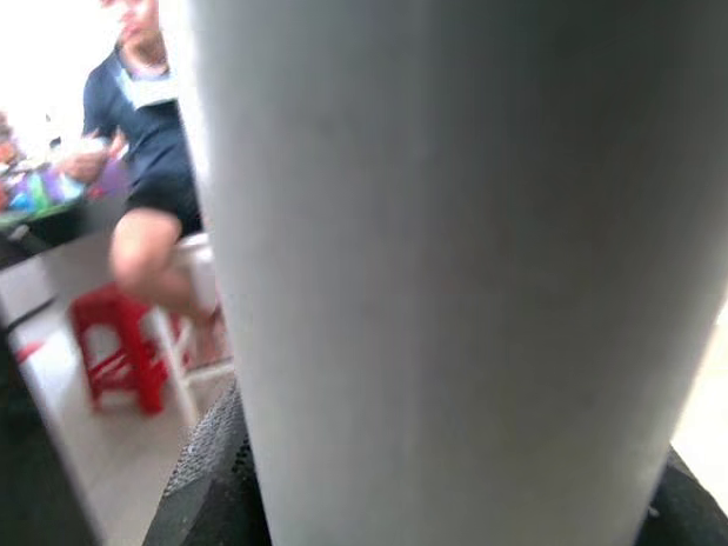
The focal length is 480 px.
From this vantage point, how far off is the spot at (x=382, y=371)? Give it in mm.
47 millimetres.
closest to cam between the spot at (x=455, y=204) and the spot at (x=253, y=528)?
The spot at (x=455, y=204).
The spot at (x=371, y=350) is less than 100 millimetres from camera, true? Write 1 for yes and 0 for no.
1
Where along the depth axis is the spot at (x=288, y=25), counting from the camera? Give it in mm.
38 millimetres.
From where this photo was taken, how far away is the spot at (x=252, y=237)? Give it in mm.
48 millimetres.
